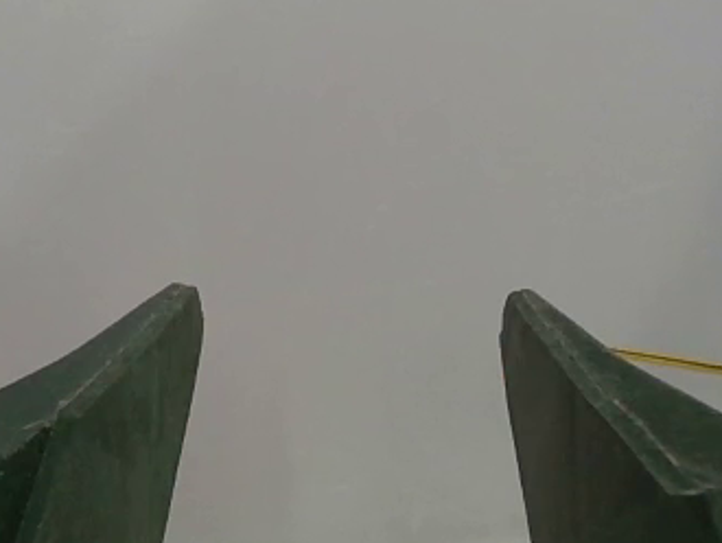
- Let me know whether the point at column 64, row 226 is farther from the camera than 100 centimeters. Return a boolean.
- False
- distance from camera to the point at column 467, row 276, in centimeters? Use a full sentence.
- From the viewpoint of this photo, the point at column 467, row 276 is 58.3 centimeters away.
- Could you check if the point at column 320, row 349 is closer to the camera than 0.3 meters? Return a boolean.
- False
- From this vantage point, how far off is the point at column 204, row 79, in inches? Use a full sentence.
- The distance from the camera to the point at column 204, row 79 is 19.8 inches.
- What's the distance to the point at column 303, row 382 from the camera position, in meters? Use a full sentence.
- From where the picture was taken, the point at column 303, row 382 is about 0.589 meters away.
